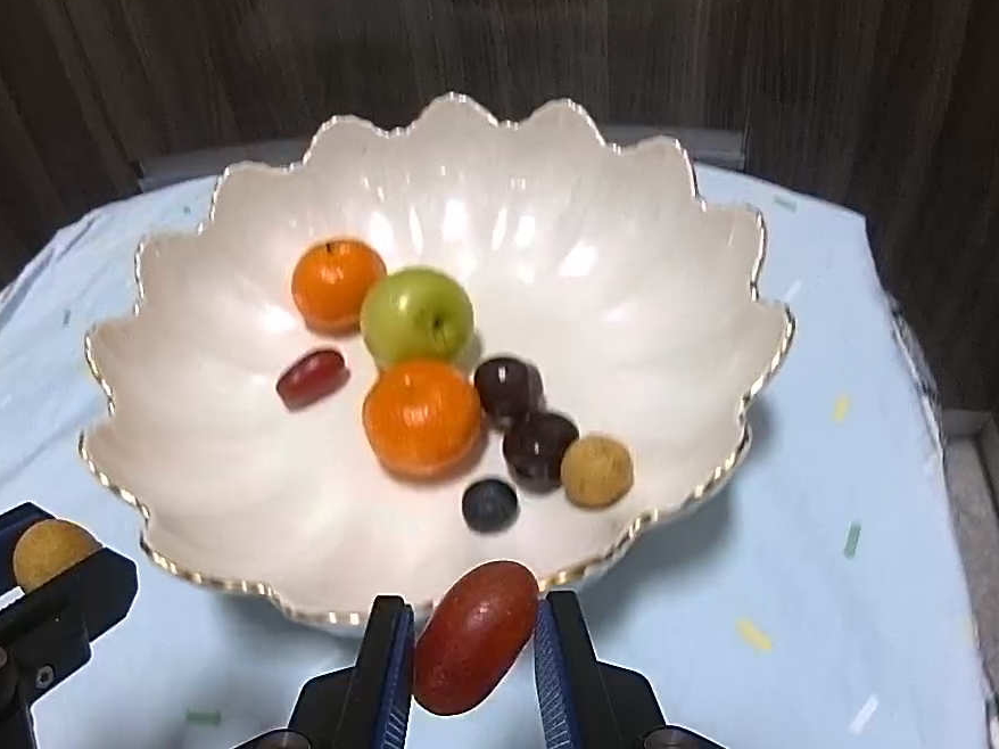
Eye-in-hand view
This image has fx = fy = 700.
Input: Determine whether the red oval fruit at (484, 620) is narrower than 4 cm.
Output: yep
